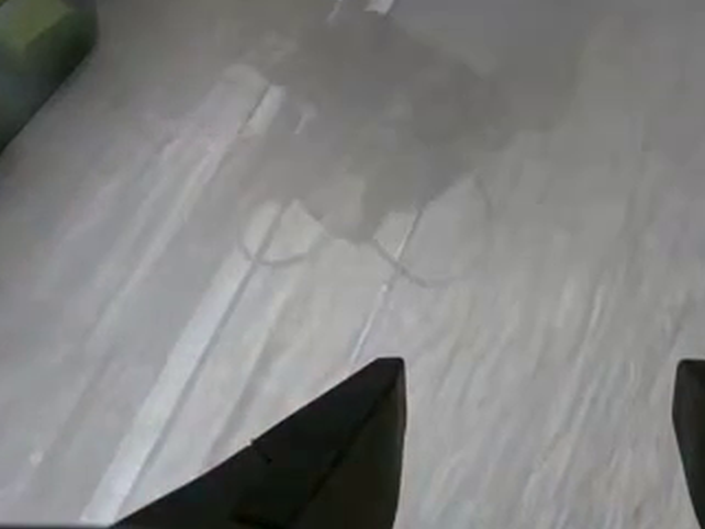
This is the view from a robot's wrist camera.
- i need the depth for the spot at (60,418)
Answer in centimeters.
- 20.8 centimeters
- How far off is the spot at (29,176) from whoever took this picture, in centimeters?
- 23.6 centimeters
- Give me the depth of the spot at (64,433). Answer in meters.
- 0.206 meters
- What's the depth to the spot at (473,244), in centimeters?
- 24.1 centimeters
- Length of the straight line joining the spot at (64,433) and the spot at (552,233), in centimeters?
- 16.4 centimeters
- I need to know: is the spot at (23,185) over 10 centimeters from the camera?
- yes
